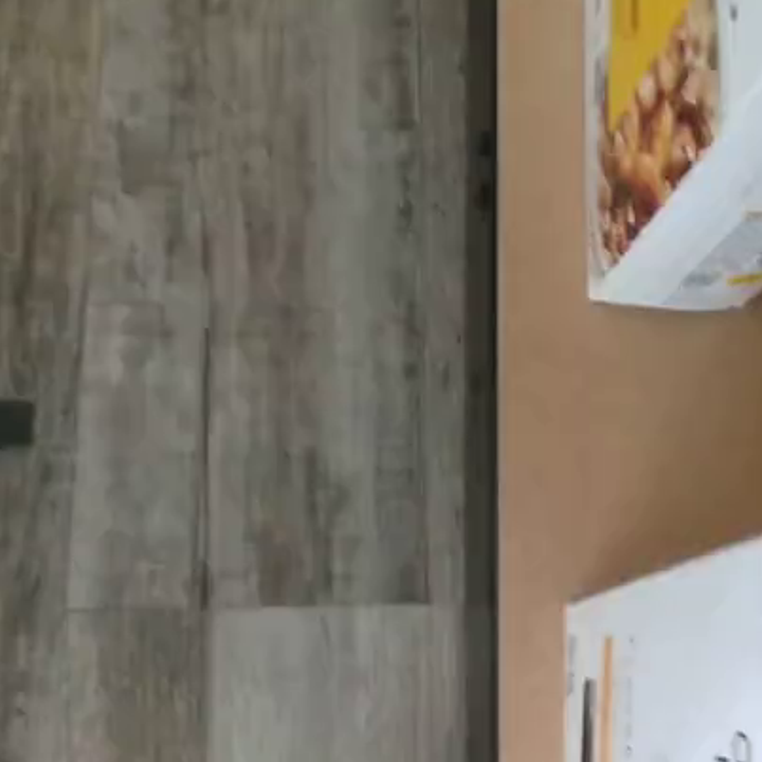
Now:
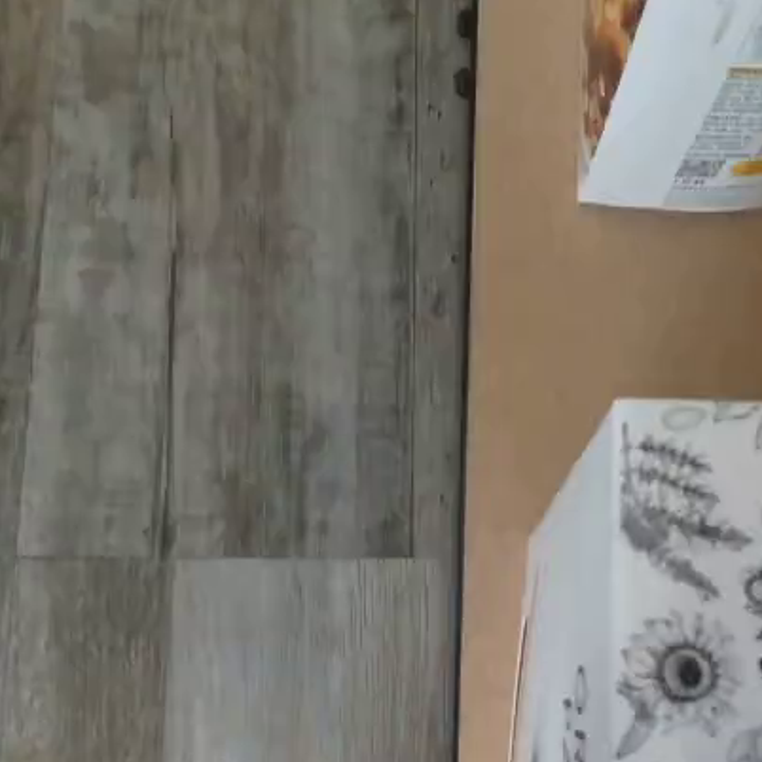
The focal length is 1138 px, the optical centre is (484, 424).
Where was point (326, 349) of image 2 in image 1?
[347, 419]
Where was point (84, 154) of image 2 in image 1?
[122, 240]
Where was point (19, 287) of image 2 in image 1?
[64, 361]
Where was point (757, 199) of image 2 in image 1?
[737, 301]
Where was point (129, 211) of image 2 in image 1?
[165, 293]
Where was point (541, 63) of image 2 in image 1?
[553, 182]
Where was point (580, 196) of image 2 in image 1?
[592, 294]
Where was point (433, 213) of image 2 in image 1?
[438, 299]
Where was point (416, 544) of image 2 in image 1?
[430, 591]
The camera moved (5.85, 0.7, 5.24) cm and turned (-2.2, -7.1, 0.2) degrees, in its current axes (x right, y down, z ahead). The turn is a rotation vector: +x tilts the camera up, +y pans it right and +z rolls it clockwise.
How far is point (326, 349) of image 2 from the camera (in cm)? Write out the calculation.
In image 1: (347, 419)
Lens distortion: small
With the camera's turn undone = (347, 419) rotated by (2.2, 7.1, -0.2) degrees = (489, 376)
Disparity in x = 489 − 326 = 163 px
Pixels from centre = 489 − 484 = 5 px
Depth = (focal length × move right − pixels from centre × move ahead) / disparity = (1138 × 5.85 − 5 × 5.24) / 163 = (6657.3 − 26.2) / 163 = 6631.1 / 163 = 40.7 cm
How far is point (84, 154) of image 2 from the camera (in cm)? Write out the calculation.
In image 1: (122, 240)
Lens distortion: small
With the camera's turn undone = (122, 240) rotated by (2.2, 7.1, -0.2) degrees = (270, 202)
Disparity in x = 270 − 84 = 186 px
Pixels from centre = 270 − 484 = -214 px
Depth = (focal length × move right − pixels from centre × move ahead) / disparity = (1138 × 5.85 − (-214) × 5.24) / 186 = (6657.3 − (-1121.36)) / 186 = 7778.66 / 186 = 41.8 cm
